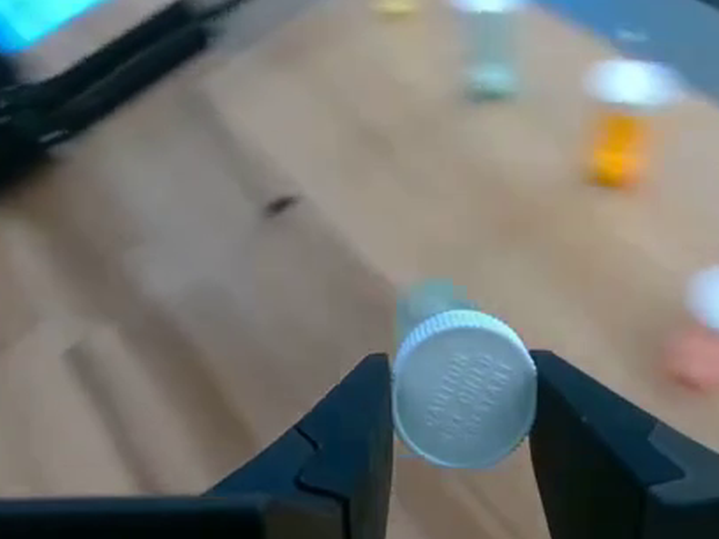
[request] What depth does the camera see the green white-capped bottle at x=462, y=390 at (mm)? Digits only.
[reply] 96
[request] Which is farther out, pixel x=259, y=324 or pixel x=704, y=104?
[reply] pixel x=259, y=324
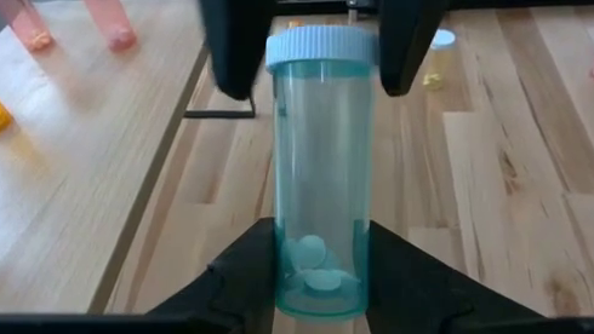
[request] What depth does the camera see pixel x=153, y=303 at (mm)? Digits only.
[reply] 318
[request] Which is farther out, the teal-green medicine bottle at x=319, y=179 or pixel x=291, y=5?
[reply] pixel x=291, y=5
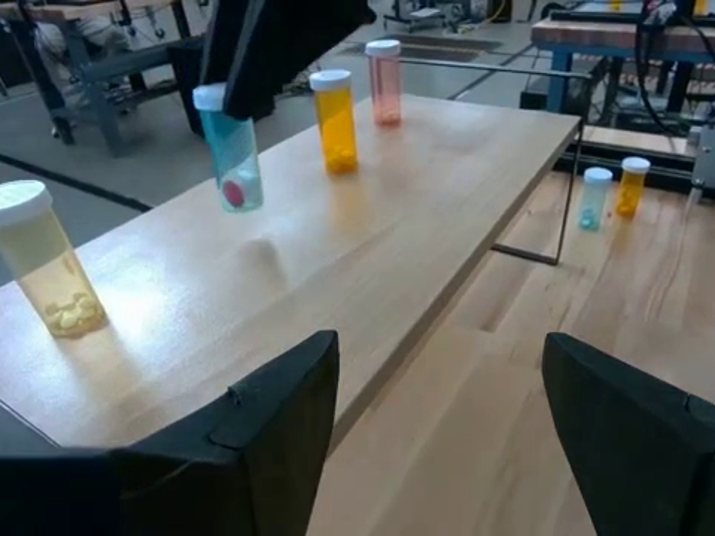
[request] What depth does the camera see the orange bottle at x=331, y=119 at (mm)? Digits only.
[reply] 314
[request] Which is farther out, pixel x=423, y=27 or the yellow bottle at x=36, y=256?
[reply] pixel x=423, y=27
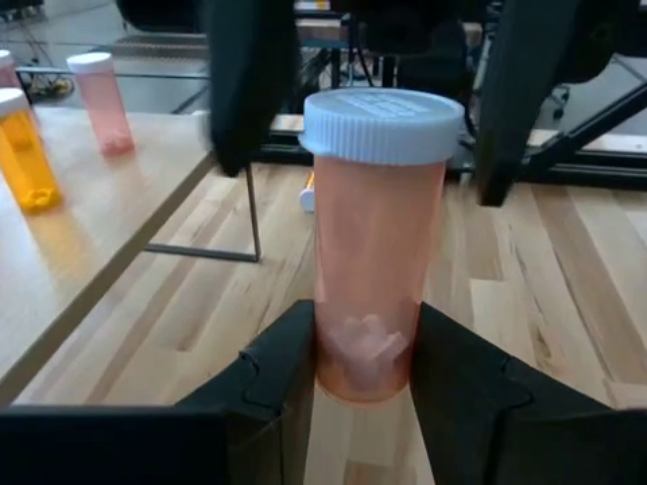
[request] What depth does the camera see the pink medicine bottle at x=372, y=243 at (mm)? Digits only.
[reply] 79
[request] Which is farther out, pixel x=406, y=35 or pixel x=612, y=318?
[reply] pixel x=612, y=318
